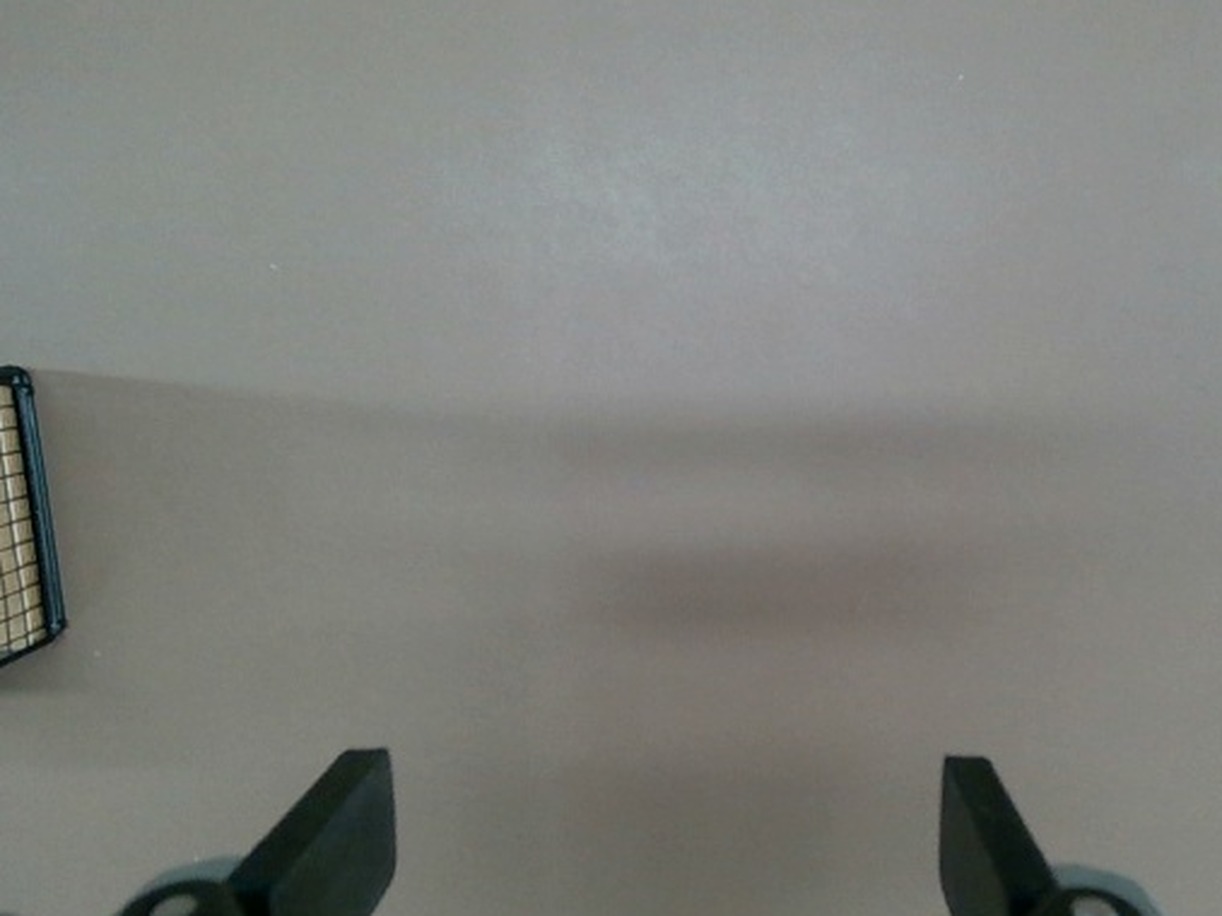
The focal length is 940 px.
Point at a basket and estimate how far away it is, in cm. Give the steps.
Location: (8, 524)
Endpoints: (13, 367), (13, 659)
Span in the image = 659 − 367 = 292 px
Physical span ≈ 16.2 cm
Distance from the camera = focal length × physical span / span in the image = 940 × 16.2 / 292 = 52.2 cm
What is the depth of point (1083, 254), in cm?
51.4
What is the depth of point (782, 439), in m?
0.526
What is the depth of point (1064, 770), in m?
0.555
